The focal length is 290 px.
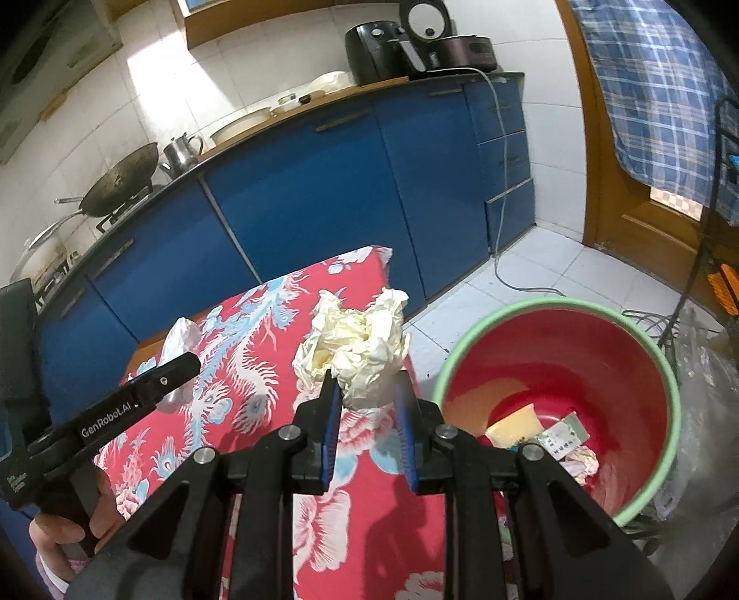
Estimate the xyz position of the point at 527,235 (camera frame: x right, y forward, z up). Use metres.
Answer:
(0.789, 1.210, 0.349)

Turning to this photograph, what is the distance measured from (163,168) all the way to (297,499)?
3.721ft

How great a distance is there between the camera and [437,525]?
5.56 inches

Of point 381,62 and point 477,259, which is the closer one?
point 381,62

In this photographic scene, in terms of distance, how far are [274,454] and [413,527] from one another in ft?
0.475

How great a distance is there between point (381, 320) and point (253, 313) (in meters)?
0.336

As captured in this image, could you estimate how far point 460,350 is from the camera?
26.4cm

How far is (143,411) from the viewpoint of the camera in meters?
0.109

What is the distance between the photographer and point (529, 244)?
116.5cm

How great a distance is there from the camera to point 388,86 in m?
0.591

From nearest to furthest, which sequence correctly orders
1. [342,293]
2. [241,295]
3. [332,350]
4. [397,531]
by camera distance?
[332,350] < [397,531] < [342,293] < [241,295]

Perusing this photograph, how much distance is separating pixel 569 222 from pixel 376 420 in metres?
1.364

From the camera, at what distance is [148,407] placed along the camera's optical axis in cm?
11.3

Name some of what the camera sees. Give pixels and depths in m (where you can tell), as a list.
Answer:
- tiled floor [545, 273]: 1.009 m
- crumpled cream paper wad [354, 356]: 0.117 m
- bin [666, 383]

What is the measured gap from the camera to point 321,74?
0.899 metres

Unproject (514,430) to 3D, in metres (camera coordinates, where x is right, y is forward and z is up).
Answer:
(0.232, 0.373, -0.195)

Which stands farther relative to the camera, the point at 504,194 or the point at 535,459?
the point at 504,194

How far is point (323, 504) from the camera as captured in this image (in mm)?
176
